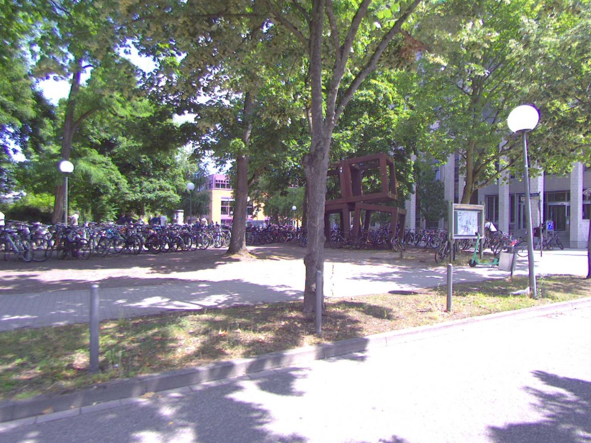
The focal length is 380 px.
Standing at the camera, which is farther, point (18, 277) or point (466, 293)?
point (18, 277)

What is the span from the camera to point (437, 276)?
387 inches

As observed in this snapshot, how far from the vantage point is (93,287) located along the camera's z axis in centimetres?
732

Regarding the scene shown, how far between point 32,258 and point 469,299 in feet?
39.3

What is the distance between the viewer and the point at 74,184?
2776cm

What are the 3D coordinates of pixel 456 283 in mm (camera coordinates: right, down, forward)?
(3805, 1393, 8905)

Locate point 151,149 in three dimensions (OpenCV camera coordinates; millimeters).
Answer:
(-4707, -2268, 12249)

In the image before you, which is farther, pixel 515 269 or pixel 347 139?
pixel 347 139

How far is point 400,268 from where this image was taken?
11.2m

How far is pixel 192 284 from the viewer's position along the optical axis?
780 centimetres

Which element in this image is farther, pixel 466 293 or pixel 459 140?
pixel 459 140

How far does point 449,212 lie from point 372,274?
5399mm

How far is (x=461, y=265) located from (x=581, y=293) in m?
4.46

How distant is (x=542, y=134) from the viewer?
9.60m

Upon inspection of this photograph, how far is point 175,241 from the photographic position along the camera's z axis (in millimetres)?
16101

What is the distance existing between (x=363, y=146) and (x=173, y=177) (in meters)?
22.2

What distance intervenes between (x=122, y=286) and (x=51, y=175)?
84.6ft

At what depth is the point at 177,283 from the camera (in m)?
7.78

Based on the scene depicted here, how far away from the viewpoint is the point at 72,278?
8.27 m

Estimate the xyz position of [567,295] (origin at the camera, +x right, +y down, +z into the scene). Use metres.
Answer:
(5.59, 1.46, 7.76)

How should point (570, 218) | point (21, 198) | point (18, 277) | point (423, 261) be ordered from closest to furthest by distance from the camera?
point (18, 277) < point (423, 261) < point (570, 218) < point (21, 198)

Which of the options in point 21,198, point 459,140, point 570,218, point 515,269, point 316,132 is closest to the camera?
point 316,132

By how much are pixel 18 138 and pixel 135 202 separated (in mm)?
14105
